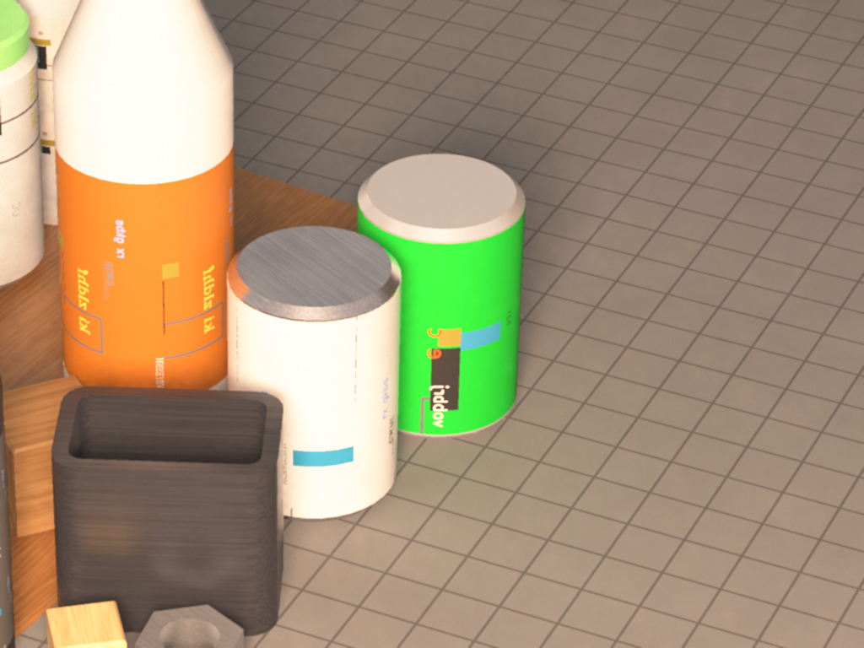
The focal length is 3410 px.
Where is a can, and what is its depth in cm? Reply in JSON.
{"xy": [451, 287], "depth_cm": 148.8}
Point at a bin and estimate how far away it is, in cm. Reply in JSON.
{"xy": [170, 502], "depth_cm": 137.4}
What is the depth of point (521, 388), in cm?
157.2
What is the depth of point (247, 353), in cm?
144.2
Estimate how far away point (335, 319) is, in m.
1.421
